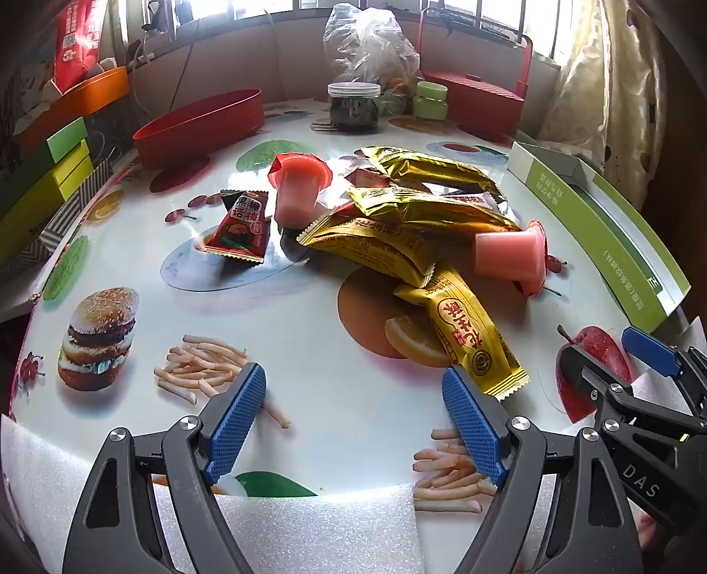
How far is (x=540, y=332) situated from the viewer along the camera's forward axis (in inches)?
5.24

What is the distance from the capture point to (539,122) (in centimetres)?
51.9

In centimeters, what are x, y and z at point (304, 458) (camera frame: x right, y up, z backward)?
(-2.0, -6.8, -9.9)

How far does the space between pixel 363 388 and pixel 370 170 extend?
0.534ft

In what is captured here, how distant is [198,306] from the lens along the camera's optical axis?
14.3 cm

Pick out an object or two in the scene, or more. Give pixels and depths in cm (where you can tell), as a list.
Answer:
- dark jar (353, 108): 28.7 cm
- dark red sachet (241, 227): 16.4 cm
- red oval basket (199, 126): 24.4 cm
- plastic bag (371, 44)
- green jar (431, 100): 31.8 cm

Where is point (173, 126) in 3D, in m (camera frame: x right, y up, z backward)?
(-0.215, 0.206, -0.228)

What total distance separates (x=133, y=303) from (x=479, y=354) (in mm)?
211

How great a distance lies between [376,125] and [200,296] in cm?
31.7

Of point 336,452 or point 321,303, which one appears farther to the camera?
point 321,303

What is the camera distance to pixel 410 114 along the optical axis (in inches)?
14.56

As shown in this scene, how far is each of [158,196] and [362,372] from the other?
0.912ft

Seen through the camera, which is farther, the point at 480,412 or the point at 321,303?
the point at 321,303

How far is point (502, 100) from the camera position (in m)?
0.311

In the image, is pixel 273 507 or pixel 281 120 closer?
pixel 273 507

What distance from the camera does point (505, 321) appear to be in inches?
5.43

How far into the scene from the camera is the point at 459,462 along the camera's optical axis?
0.096 m

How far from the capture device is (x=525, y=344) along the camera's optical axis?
0.424ft
